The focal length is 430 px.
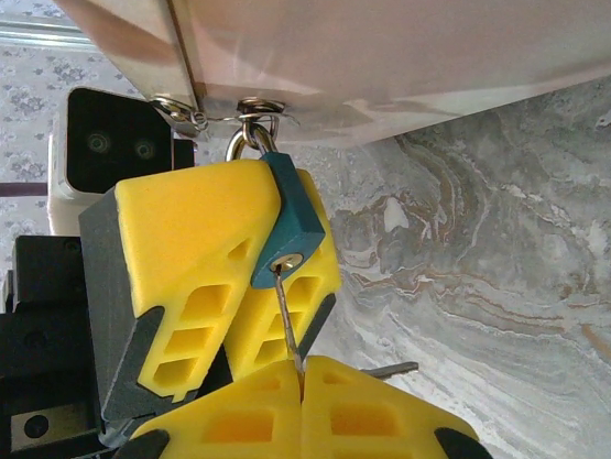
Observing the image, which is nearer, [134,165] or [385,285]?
[134,165]

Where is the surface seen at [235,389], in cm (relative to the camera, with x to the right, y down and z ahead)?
(-1.3, 2.9, 7.8)

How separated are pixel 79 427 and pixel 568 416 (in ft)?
0.487

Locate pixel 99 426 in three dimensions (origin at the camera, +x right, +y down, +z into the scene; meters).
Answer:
(-0.058, 0.055, 0.119)

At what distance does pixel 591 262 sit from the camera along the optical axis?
0.419 ft

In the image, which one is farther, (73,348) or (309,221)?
(73,348)

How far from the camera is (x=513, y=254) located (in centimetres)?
15.4

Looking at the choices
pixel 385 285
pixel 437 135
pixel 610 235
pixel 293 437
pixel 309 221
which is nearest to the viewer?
pixel 293 437

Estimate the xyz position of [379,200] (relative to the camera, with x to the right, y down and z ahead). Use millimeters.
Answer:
(40, -16, 236)

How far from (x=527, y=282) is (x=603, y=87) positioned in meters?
0.065

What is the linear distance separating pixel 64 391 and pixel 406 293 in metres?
0.154

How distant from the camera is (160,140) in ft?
0.562

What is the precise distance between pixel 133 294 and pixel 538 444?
0.144 m

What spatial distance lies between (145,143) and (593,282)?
16.1 centimetres

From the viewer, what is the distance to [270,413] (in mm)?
71

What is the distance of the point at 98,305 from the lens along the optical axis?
0.111 m

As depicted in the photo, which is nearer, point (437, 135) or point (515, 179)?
point (515, 179)

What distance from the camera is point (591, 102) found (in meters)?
0.124

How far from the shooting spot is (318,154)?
1.004 feet

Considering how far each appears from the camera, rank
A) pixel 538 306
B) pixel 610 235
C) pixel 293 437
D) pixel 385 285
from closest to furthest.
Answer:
pixel 293 437, pixel 610 235, pixel 538 306, pixel 385 285

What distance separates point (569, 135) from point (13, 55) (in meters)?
0.837

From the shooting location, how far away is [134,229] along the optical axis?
95 millimetres

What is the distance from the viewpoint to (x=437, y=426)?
65 millimetres
